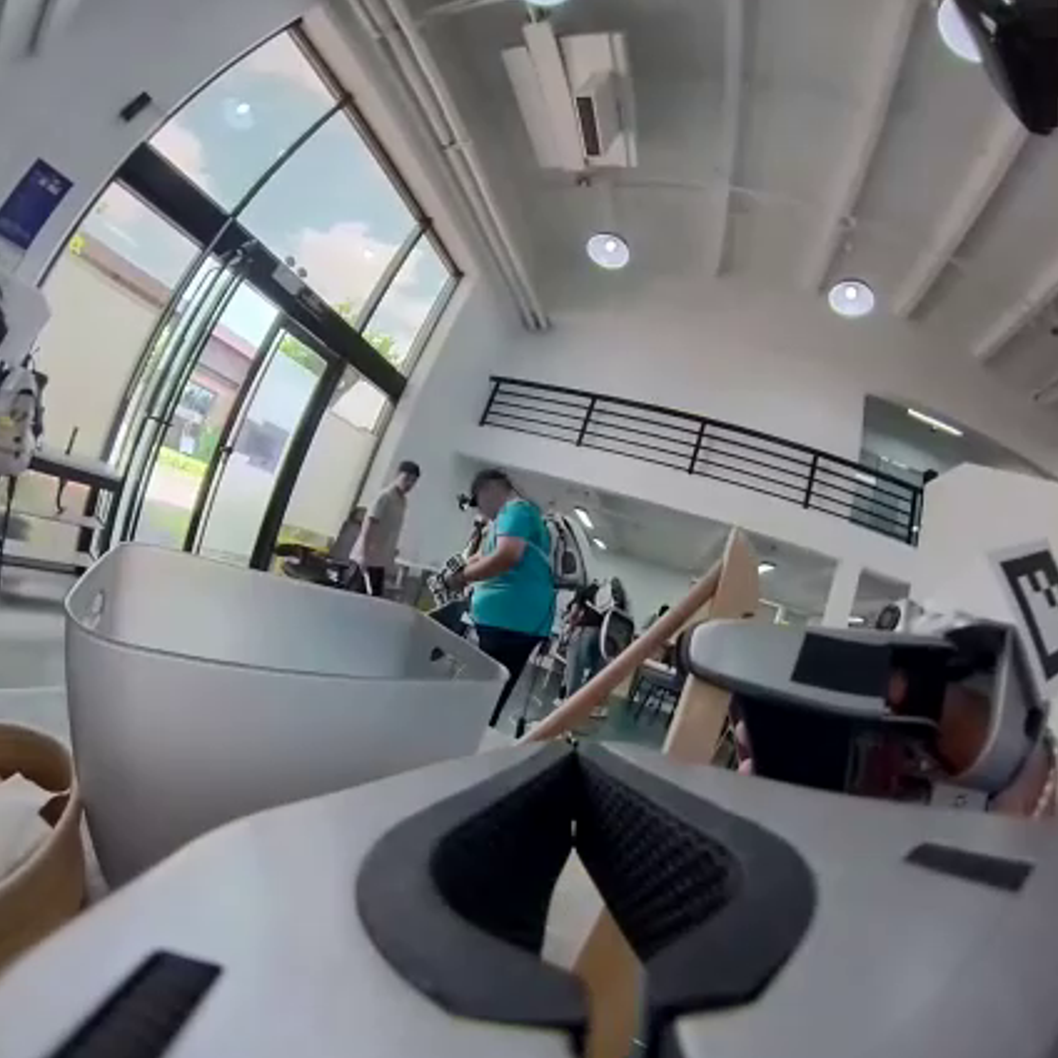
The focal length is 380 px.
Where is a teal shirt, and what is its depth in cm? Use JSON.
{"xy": [522, 597], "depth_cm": 181.0}
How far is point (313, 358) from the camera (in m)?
2.941
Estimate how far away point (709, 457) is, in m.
4.536
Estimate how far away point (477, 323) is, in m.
4.581
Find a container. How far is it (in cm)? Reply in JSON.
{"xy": [228, 692], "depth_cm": 17.5}
